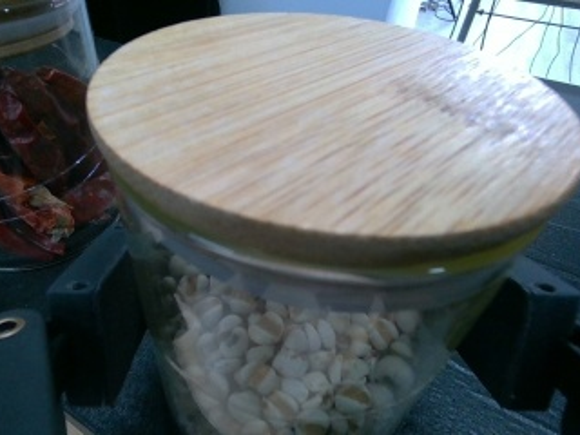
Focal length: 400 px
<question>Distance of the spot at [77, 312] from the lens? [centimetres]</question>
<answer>About 6.5 centimetres from the camera.</answer>
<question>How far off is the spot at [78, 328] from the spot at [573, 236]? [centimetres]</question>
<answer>Looks like 24.1 centimetres.</answer>
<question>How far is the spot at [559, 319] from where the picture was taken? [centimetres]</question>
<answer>Its depth is about 7.2 centimetres.</answer>
